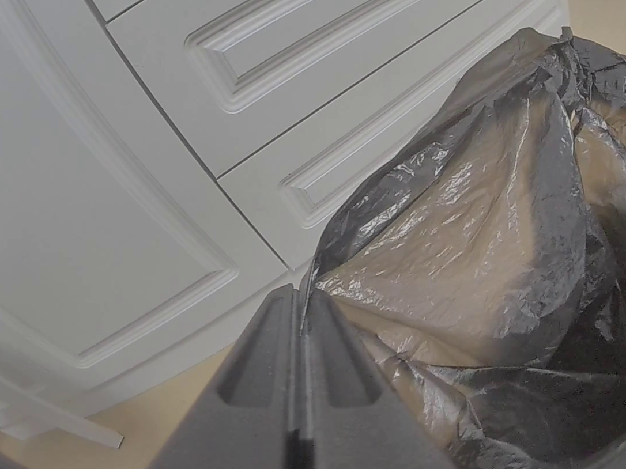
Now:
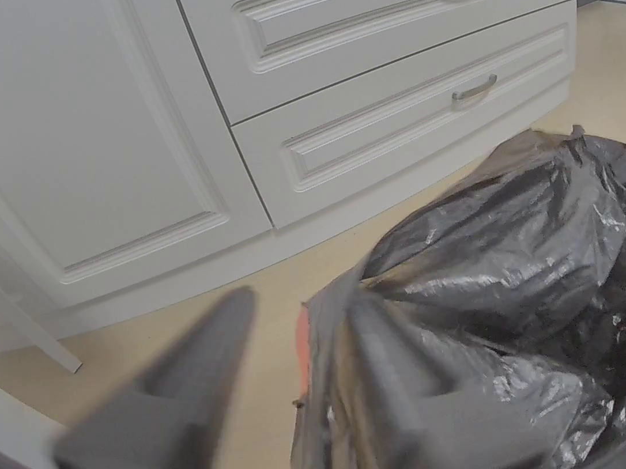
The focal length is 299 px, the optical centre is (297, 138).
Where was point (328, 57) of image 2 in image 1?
[312, 75]
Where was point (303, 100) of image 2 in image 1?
[293, 130]
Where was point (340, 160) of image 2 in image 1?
[347, 183]
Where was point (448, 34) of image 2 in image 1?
[441, 17]
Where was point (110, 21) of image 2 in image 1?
[46, 92]
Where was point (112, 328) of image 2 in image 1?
[144, 396]
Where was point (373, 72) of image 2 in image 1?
[367, 80]
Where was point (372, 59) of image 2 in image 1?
[363, 65]
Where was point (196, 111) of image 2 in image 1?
[172, 172]
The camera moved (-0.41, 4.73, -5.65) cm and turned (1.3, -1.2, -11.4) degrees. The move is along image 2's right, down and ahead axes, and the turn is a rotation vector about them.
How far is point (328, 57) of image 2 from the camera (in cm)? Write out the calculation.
Match in image 1: (312, 75)
Lens distortion: small
Without the rotation = (312, 75) rotated by (-1.3, 1.2, 11.4) degrees = (330, 87)
Disparity in y = 87 - 57 = 30 px
Pixels from centre = 87 - 138 = -51 px
Depth = (focal length * move down - pixels from centre * move ahead) / disparity = (299 * 4.73 - (-51) * (-5.65)) / 30 = (1414.27 - 288.15) / 30 = 1126.12 / 30 = 37.5 cm
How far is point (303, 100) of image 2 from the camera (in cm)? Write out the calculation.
Match in image 1: (293, 130)
Lens distortion: small
Without the rotation = (293, 130) rotated by (-1.3, 1.2, 11.4) degrees = (300, 137)
Disparity in y = 137 - 100 = 37 px
Pixels from centre = 137 - 138 = -1 px
Depth = (focal length * move down - pixels from centre * move ahead) / disparity = (299 * 4.73 - (-1) * (-5.65)) / 37 = (1414.27 - 5.65) / 37 = 1408.62 / 37 = 38.1 cm
